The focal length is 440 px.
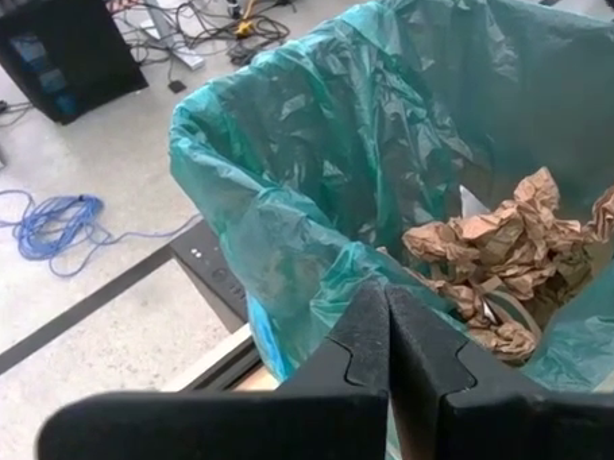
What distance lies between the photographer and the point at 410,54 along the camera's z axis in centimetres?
25.2

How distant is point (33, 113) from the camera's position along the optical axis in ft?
7.326

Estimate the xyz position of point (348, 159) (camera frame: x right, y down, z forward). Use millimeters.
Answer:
(25, -41, 254)

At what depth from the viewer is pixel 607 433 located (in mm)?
33

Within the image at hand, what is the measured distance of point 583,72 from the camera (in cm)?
21.8

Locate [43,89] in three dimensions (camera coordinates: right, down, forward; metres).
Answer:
(-1.130, -0.606, 1.990)

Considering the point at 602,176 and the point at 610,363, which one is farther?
the point at 602,176

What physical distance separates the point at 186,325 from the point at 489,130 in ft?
3.843

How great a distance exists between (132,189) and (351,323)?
1.784 m

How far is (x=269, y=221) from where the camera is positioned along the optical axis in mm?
154

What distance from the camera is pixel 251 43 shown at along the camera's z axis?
230.8cm

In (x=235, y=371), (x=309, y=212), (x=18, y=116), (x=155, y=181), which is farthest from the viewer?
(x=18, y=116)

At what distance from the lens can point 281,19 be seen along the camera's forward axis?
2.434 metres

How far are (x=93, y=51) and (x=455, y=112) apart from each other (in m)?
2.129

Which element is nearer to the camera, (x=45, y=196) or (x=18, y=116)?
(x=45, y=196)

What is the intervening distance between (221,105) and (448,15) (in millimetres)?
141

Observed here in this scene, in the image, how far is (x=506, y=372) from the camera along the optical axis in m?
0.061

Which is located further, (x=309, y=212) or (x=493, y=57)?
(x=493, y=57)

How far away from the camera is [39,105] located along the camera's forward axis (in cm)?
205.2

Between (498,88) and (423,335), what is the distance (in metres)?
0.221

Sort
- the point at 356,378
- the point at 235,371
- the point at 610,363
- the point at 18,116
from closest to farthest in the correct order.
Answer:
the point at 356,378
the point at 610,363
the point at 235,371
the point at 18,116

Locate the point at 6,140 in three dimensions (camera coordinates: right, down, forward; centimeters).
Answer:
(-136.2, -40.5, 211.2)

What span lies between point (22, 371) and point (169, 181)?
0.773 meters
